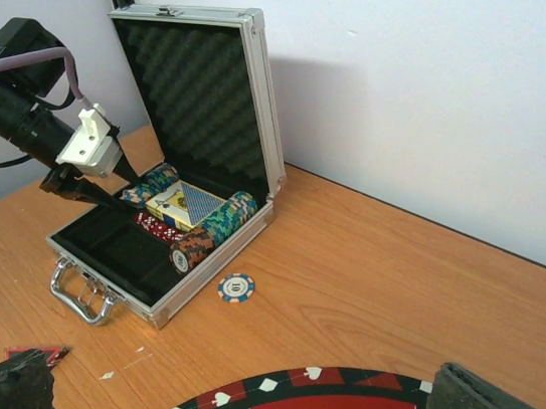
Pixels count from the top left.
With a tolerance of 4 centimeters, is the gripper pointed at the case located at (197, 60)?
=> No
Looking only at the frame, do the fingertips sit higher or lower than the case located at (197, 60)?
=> Lower
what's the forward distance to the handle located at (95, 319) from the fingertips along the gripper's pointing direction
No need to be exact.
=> ~10 inches
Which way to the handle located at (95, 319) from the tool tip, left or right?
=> Left
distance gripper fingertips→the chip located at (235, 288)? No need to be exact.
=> ~13 inches
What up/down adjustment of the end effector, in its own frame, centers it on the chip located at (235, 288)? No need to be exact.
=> Down 7 inches
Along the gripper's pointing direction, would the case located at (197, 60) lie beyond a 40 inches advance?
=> No
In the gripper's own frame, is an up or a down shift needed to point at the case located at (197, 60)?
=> Up
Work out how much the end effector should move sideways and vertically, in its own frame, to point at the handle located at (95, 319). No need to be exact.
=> Left 6 inches, then down 8 inches
